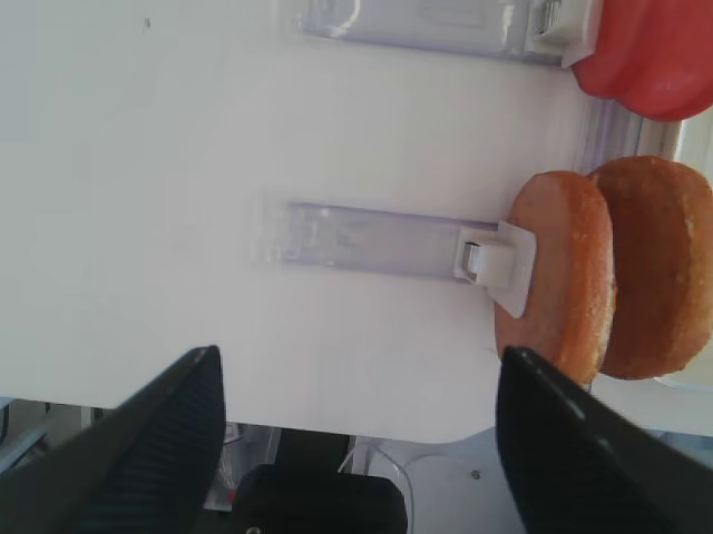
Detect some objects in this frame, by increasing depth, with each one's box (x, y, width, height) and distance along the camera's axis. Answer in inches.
brown bread bun: [495, 171, 120, 213], 7.7 in
brown bread bun: [590, 157, 123, 222], 8.2 in
red bell pepper: [573, 0, 140, 120], 8.9 in
white plastic clip: [526, 0, 77, 68], 9.3 in
white plastic clip: [453, 221, 84, 97], 9.7 in
clear plastic container: [253, 201, 244, 82], 11.3 in

